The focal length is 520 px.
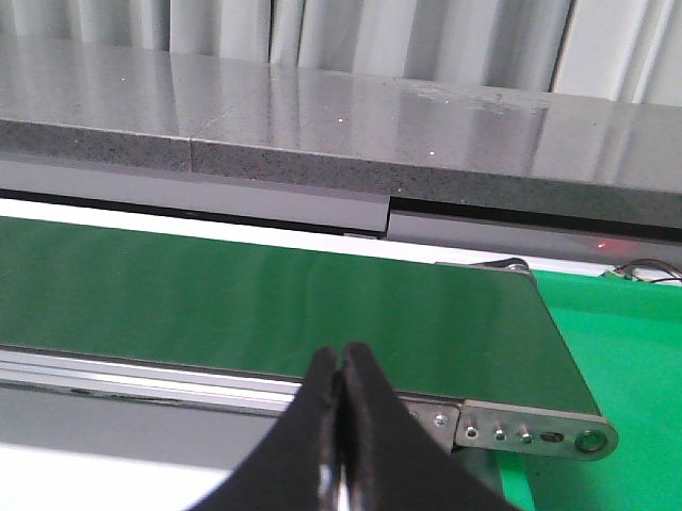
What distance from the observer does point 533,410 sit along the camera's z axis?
275 mm

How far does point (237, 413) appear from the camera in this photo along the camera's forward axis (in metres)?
0.34

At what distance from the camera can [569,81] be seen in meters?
1.11

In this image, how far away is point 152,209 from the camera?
24.44 inches

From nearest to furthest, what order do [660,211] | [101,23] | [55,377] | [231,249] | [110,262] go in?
[55,377] → [110,262] → [231,249] → [660,211] → [101,23]

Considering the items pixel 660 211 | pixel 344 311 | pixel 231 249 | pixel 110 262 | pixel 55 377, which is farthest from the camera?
pixel 660 211

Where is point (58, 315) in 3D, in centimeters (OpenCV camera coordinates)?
(-16.5, 4.3, 31.3)

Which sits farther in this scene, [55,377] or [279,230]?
[279,230]

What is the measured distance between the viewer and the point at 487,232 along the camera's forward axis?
23.83 inches

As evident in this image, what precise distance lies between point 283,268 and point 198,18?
909mm

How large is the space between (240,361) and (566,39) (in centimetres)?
106.4

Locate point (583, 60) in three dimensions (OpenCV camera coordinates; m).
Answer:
(0.506, -0.377, 1.090)

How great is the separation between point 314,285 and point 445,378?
4.60 inches

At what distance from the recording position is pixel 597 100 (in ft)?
3.51

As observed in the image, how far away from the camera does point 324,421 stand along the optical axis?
82mm

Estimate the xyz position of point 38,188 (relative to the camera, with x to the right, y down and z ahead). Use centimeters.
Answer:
(-34.8, -6.3, 61.7)

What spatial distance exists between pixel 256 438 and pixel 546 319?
207 mm

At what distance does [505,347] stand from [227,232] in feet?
1.18

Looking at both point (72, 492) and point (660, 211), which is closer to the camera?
point (72, 492)

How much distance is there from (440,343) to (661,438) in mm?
180

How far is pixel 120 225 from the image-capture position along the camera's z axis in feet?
1.91

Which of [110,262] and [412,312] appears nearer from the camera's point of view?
[412,312]

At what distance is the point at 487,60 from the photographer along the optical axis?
42.76 inches
